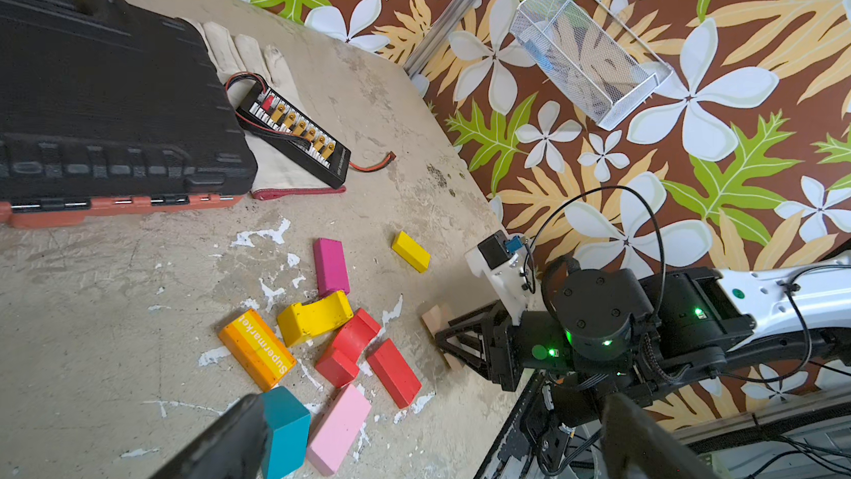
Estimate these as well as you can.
does the gripper need to shift right to line up with the teal block
Return a boolean. False
how far forward along the gripper's pointing direction is the teal block relative to the finger tips
I need it in centimetres. Just the number. 9.6
For the tool to point directly at the teal block, does it move up or down in the camera picture? down
